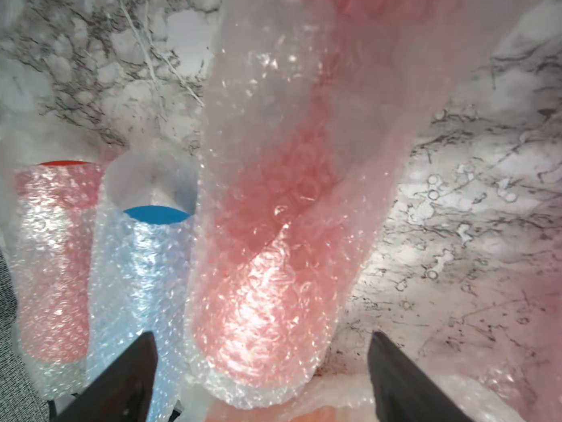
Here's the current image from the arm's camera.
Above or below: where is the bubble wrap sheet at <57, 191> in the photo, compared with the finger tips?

above

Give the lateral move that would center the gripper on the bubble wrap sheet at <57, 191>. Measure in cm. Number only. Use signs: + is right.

-15.0

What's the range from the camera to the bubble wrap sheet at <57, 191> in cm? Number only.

19.4

